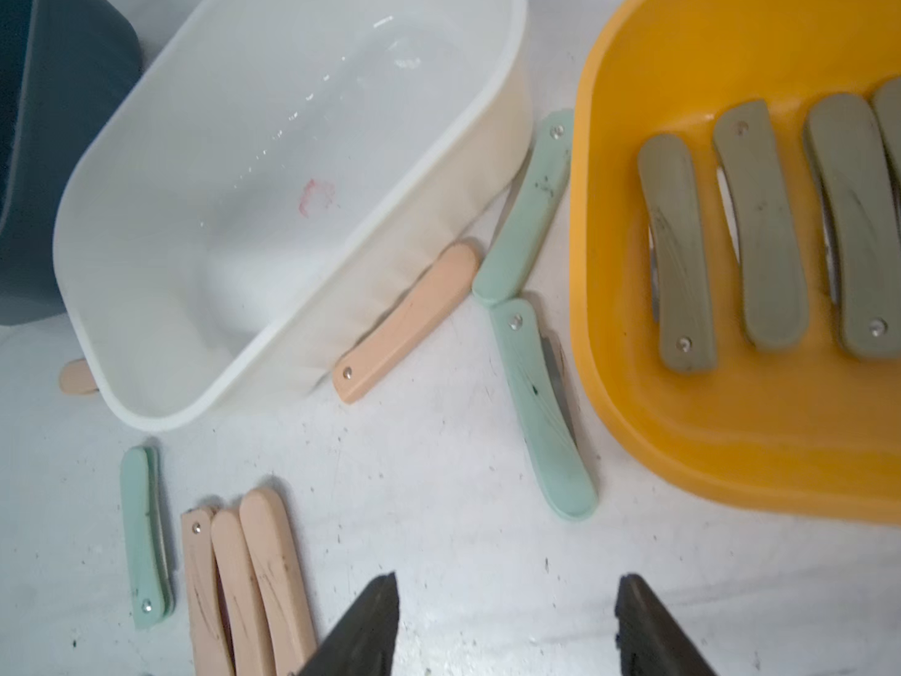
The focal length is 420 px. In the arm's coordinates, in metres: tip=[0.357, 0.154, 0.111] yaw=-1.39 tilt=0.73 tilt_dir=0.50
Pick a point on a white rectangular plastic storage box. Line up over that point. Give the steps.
White rectangular plastic storage box: pixel (319, 132)
Where the gripper would land: (566, 534)
Gap right in the image ≈ -0.148 m
Gap up in the image ≈ 0.215 m
Image right, in the arm's axes = (cos(yaw), sin(yaw)) = (cos(-1.39), sin(-1.39)) = (0.180, -0.984)
Image up, in the arm's axes = (-sin(yaw), cos(yaw)) = (0.984, 0.180)
Move = gap right · image right + gap up · image up = -0.148 · (0.180, -0.984) + 0.215 · (0.984, 0.180) = (0.185, 0.184) m
New position = tip + move = (0.357, 0.154) + (0.185, 0.184) = (0.542, 0.338) m
Distance to move = √(0.185² + 0.184²) = 0.261 m
Lined up already (within 0.02 m)? 0.261 ≥ 0.02, so no
